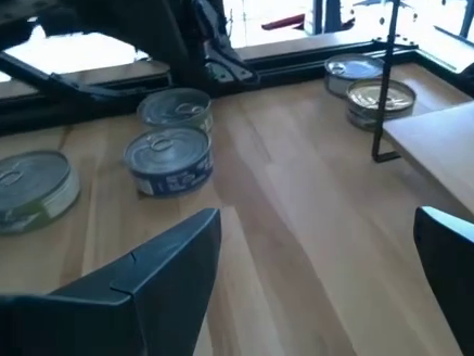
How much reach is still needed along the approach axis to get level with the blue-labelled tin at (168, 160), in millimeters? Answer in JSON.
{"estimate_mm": 226}
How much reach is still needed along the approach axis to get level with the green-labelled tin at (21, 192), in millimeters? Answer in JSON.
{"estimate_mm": 181}
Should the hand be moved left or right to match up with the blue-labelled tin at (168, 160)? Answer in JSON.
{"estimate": "left"}
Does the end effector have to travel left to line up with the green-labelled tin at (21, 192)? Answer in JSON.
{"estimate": true}
